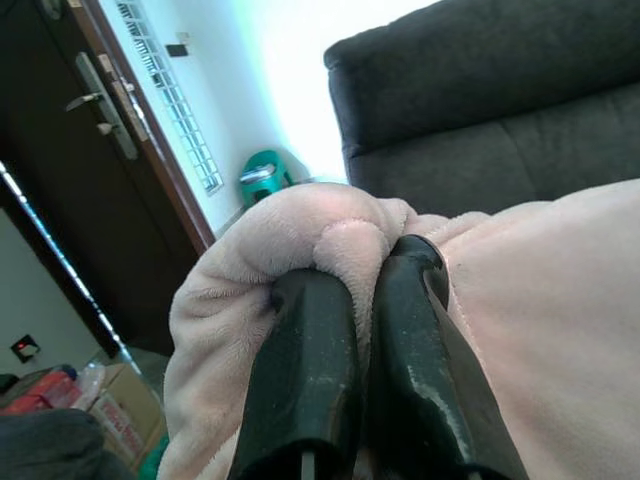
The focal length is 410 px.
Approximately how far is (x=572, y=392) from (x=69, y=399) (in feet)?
3.375

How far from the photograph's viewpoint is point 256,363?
0.068 meters

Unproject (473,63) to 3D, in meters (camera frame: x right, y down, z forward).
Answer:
(0.220, -0.263, 0.600)

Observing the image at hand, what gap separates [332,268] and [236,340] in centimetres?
3.8

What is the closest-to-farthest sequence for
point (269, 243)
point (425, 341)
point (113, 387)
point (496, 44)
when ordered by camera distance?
point (425, 341) → point (269, 243) → point (496, 44) → point (113, 387)

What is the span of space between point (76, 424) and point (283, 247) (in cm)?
69.7

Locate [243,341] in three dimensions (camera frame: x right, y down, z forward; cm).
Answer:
(-2.1, 2.6, 10.1)

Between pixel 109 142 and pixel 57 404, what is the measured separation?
2.233ft

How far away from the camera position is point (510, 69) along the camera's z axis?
0.591 metres

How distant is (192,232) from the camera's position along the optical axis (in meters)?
1.163

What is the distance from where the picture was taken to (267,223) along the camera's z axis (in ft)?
0.276

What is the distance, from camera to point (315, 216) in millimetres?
81

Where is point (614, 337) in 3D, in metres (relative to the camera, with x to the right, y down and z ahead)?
(0.068, 0.023, 0.094)

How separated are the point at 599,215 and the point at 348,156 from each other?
0.649 meters

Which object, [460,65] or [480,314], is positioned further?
[460,65]

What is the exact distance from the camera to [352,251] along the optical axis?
7.8 centimetres

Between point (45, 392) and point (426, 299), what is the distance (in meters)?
1.032

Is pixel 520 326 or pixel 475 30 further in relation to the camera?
pixel 475 30

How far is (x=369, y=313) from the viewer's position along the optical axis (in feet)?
0.248

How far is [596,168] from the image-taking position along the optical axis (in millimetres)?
590

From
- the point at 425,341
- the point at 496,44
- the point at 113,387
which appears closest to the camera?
the point at 425,341

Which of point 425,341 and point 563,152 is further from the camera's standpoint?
point 563,152

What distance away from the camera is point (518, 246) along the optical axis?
11.0 centimetres
